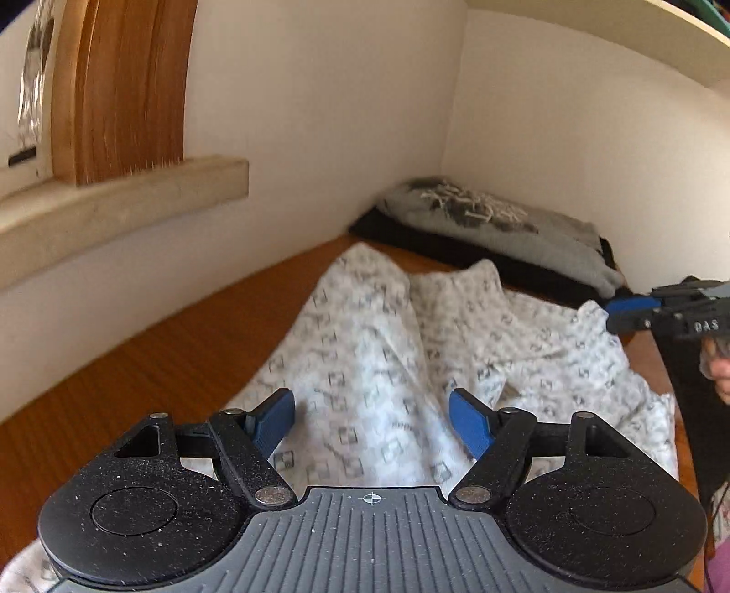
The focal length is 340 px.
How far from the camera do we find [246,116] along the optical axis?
21.9 centimetres

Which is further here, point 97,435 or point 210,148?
point 210,148

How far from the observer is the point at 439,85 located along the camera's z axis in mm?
488

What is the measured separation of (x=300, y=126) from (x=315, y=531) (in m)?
0.316

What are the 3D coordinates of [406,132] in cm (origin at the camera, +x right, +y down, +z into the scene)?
(4.9, -26.2, 45.4)

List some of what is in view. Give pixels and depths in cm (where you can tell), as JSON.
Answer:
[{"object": "wooden table", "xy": [150, 365], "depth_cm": 18.2}, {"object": "patterned garment", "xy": [365, 365]}]

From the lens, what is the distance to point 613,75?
1.331 ft

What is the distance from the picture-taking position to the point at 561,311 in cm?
29.1

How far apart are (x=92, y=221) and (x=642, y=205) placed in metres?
0.768

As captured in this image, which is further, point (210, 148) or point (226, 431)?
point (210, 148)

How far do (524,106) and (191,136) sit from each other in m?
0.590

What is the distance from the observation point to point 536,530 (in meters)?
0.046

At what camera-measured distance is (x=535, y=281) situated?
1.082 ft

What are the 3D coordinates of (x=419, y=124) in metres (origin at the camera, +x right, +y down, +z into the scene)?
(0.073, -0.292, 0.479)

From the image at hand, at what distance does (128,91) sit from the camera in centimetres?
11.8

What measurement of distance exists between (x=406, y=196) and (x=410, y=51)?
220 mm

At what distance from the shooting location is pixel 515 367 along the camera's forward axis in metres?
0.222

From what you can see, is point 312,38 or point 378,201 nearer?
point 312,38
